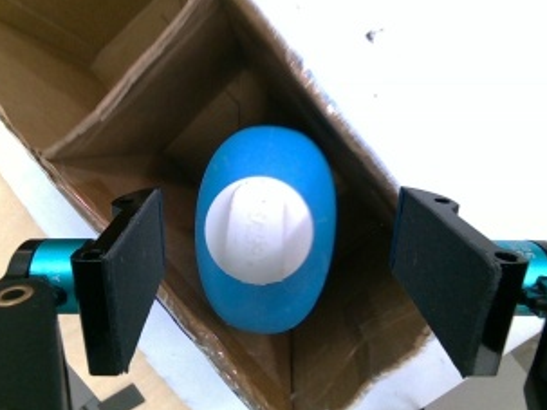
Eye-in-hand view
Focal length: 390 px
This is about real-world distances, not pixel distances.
The segment joining the spot at pixel (123, 22) and the spot at pixel (316, 18) has a length of 0.145 meters.
The segment joining the spot at pixel (443, 100) and the spot at pixel (143, 270) has a length of 0.268 meters.
The segment joining the spot at pixel (500, 134) and the spot at pixel (58, 26) has a length of 0.318 meters.
The depth of the spot at pixel (520, 185) is 0.297 meters.
Looking through the camera, the spot at pixel (123, 22) is about 0.291 meters away.
When the spot at pixel (58, 26) and the spot at pixel (500, 134) are compared by distance to the camera, the closer is the spot at pixel (58, 26).
